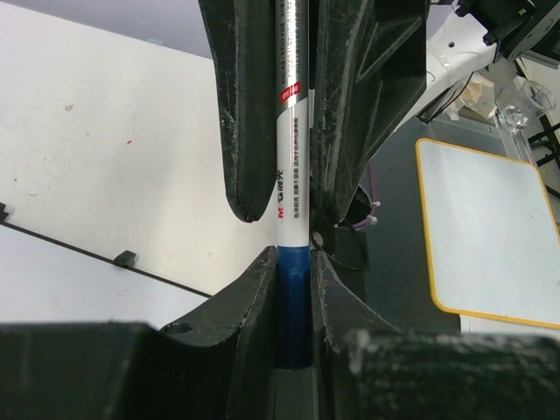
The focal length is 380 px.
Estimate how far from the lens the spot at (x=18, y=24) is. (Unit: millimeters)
About 610 mm.

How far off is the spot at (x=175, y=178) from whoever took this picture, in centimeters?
About 54.9 cm.

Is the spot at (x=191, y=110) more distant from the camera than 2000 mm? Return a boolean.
False

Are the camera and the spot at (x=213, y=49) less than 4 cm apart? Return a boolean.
False

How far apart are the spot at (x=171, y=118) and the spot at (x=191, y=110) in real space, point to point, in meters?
About 0.037 m.

